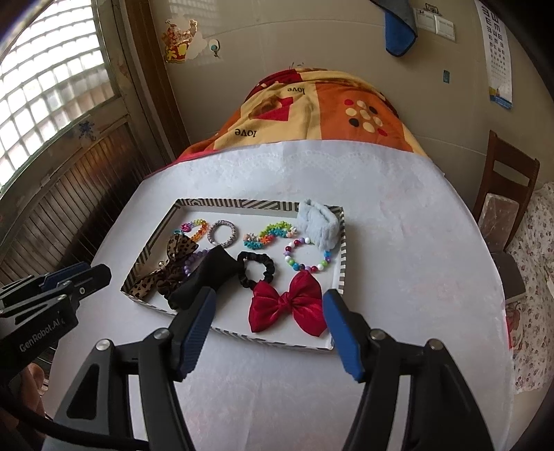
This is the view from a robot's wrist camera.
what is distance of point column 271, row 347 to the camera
0.238 metres
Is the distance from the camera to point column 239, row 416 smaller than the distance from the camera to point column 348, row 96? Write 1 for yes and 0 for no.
1
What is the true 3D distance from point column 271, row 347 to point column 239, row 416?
0.100 metres
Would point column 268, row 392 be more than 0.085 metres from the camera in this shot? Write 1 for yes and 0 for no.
1
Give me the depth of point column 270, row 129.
0.463 metres
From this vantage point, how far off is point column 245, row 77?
0.571 metres
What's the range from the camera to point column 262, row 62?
0.521 metres
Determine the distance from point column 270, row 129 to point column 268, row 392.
0.510 metres
